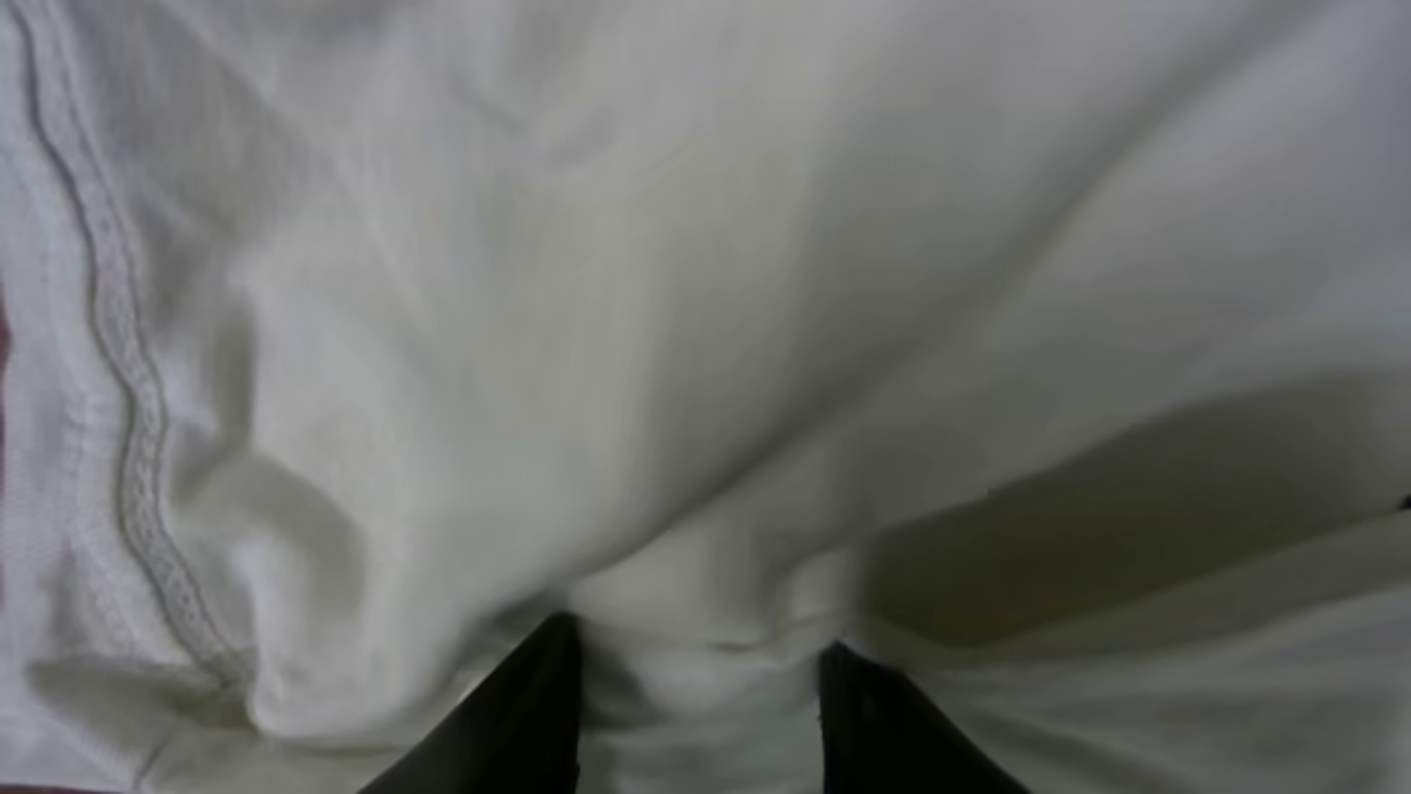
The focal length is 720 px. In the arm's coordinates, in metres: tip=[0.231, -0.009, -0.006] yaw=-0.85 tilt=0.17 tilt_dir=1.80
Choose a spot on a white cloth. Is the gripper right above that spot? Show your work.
White cloth: pixel (580, 305)
Where the gripper would land: (706, 625)
Gap right in the picture ≈ -0.017 m
Gap up in the picture ≈ 0.044 m
Picture right, in the arm's axes = (cos(yaw), sin(yaw)) = (cos(-0.85), sin(-0.85)) = (0.660, -0.751)
Picture up, in the arm's axes = (-sin(yaw), cos(yaw)) = (0.751, 0.660)
Move = gap right * picture right + gap up * picture up = -0.017 * (0.660, -0.751) + 0.044 * (0.751, 0.660) = (0.022, 0.042) m
Goal = tip + move = (0.231, -0.009) + (0.022, 0.042) = (0.253, 0.033) m
Distance to move = sqrt(0.022^2 + 0.042^2) = 0.047 m
Lined up (within 0.02 m)? 0.047 >= 0.02, so no
